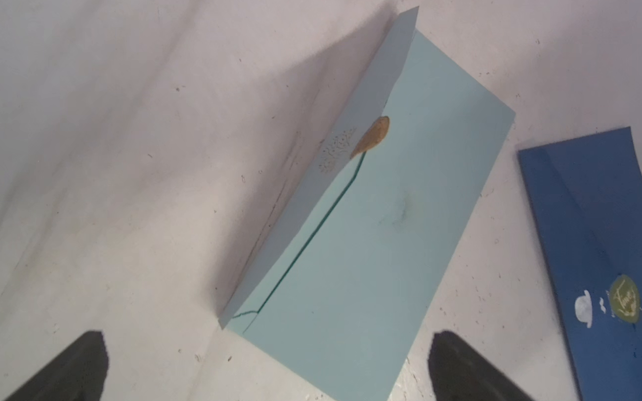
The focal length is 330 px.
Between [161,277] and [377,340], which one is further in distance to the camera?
[377,340]

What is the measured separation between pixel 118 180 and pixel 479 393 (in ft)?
0.589

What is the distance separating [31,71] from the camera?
15.8 cm

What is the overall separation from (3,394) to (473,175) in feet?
0.981

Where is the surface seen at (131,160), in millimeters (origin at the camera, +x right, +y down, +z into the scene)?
(-108, -21, 175)

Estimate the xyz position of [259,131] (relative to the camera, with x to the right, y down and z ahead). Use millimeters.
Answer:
(-39, -40, 200)

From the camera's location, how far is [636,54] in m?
0.307

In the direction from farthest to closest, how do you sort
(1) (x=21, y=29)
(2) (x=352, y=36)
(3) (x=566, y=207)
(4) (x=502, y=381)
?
(3) (x=566, y=207) → (2) (x=352, y=36) → (1) (x=21, y=29) → (4) (x=502, y=381)

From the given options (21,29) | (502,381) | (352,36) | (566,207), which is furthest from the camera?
(566,207)

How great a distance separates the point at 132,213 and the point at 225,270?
6.0 cm

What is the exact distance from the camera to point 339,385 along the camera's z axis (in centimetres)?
21.2

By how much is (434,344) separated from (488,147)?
18.6cm

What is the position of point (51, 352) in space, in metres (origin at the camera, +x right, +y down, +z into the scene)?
(-0.139, 0.073, 0.162)

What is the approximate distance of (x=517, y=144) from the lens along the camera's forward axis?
263 millimetres

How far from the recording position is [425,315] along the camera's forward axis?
233 mm

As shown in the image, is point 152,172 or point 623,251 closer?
point 152,172

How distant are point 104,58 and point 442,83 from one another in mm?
222

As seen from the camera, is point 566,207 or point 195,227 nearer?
point 195,227

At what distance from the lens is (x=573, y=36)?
0.286 m

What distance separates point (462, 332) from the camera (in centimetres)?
24.2

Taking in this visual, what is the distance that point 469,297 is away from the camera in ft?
0.802

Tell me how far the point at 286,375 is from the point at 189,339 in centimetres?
5.9

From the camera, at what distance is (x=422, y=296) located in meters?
0.233
